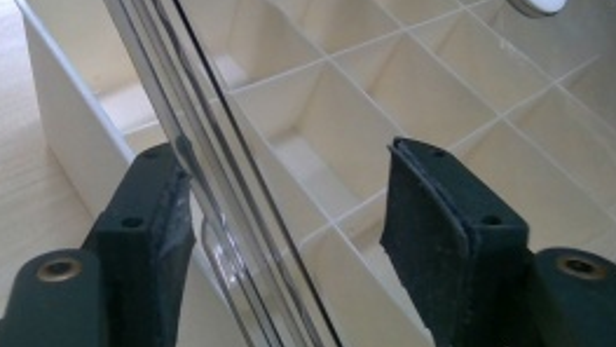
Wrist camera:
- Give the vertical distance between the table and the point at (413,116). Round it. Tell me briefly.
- The point at (413,116) is 0.02 meters above the table.
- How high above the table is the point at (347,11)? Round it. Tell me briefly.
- Measured up from the table, the point at (347,11) is at 0.04 meters.
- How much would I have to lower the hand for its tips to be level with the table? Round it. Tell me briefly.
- To bring its tips level with the table, the hand must descend 0.10 meters.
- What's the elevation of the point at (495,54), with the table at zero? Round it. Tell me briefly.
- Measured up from the table, the point at (495,54) is at 0.04 meters.
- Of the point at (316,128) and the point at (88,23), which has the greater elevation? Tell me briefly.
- The one that's higher is the point at (88,23).
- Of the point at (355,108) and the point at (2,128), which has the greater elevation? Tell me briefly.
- The one that's higher is the point at (355,108).
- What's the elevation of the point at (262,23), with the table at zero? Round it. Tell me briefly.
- Measured up from the table, the point at (262,23) is at 0.04 meters.
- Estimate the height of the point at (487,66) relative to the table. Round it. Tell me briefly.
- The point at (487,66) is 0.03 meters above the table.
